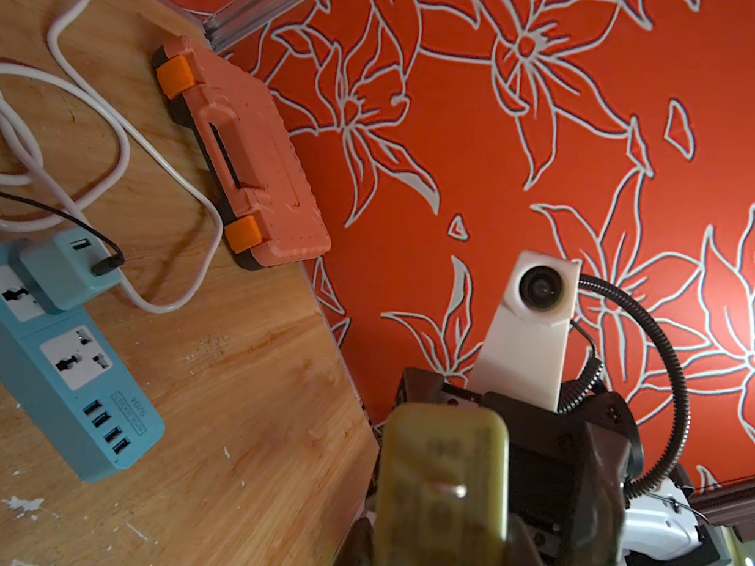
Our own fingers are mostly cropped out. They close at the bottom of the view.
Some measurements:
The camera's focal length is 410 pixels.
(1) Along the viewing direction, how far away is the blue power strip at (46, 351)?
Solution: 26.4 cm
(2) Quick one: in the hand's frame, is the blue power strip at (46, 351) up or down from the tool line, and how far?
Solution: down by 5.5 cm
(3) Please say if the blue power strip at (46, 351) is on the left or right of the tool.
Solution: left
